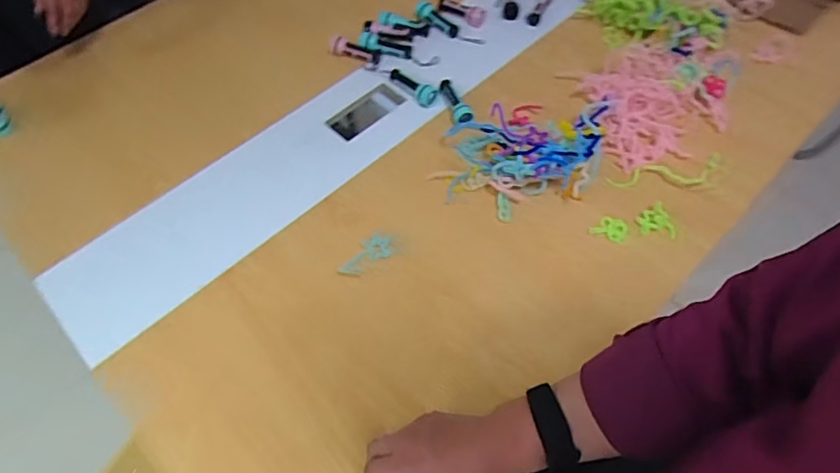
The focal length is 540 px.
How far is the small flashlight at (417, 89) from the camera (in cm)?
99.4
